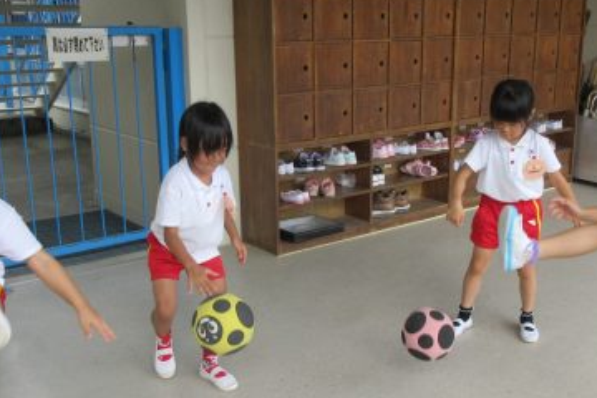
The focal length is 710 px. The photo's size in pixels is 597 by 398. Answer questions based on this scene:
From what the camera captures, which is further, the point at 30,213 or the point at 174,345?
the point at 30,213

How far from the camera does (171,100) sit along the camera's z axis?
178 inches

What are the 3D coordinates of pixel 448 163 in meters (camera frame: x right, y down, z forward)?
(1.16, -0.27, 5.48)

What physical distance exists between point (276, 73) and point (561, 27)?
9.80 feet

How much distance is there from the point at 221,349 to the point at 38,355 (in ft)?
3.47

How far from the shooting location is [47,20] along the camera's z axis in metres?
8.16

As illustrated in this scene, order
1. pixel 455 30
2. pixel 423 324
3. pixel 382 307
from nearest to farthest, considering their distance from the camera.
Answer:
pixel 423 324 < pixel 382 307 < pixel 455 30

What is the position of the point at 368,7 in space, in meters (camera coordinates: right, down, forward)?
(0.47, -1.26, 4.73)

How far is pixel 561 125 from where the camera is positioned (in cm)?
635

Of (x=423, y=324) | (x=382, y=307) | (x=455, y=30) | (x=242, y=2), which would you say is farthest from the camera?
(x=455, y=30)

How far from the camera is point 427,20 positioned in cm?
507

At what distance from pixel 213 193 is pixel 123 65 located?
2.58 m

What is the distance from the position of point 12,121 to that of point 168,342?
26.7ft

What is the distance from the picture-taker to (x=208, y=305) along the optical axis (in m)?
2.69

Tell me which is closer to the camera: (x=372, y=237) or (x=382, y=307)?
(x=382, y=307)

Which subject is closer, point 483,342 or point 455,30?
point 483,342

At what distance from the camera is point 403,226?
521 centimetres

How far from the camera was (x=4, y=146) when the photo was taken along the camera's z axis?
914 centimetres

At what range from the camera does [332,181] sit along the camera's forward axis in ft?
16.6

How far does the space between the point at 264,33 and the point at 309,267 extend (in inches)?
56.8

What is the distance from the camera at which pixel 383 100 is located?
16.4 feet

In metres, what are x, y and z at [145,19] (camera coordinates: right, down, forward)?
(-1.01, -1.19, 4.78)

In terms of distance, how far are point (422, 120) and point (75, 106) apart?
239 inches
